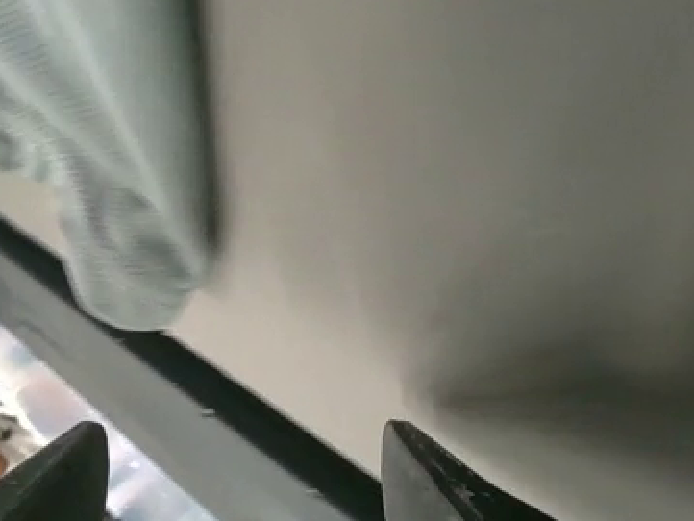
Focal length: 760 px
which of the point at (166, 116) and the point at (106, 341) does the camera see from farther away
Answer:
Looks like the point at (106, 341).
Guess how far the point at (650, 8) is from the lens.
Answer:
Its depth is about 7.2 cm.
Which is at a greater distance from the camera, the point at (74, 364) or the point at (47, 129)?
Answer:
It would be the point at (74, 364).
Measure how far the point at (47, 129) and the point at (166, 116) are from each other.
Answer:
Just about 6.1 cm.
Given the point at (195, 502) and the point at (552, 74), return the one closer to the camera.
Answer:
The point at (552, 74).
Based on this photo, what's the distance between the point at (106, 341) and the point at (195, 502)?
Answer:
Best guess: 11.7 cm.
